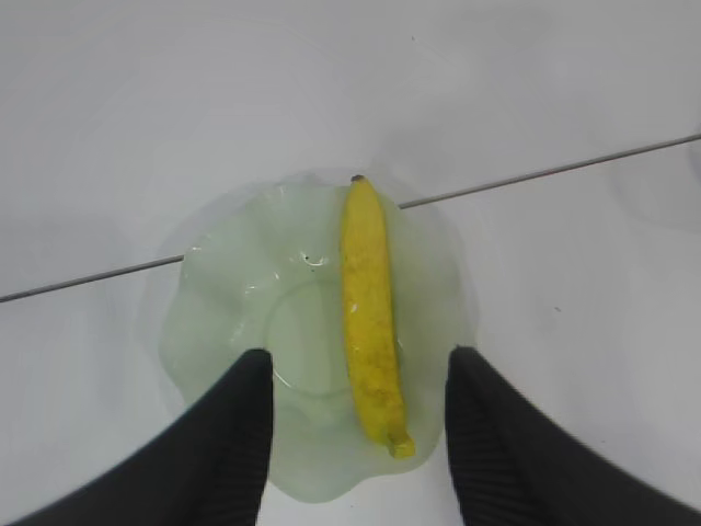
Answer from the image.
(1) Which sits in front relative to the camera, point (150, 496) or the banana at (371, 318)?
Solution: Between point (150, 496) and the banana at (371, 318), the one that comes first in depth is point (150, 496).
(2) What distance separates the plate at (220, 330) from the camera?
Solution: The plate at (220, 330) is at a depth of 404 mm.
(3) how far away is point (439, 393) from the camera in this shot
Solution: Measured from the camera, point (439, 393) is 412 mm away.
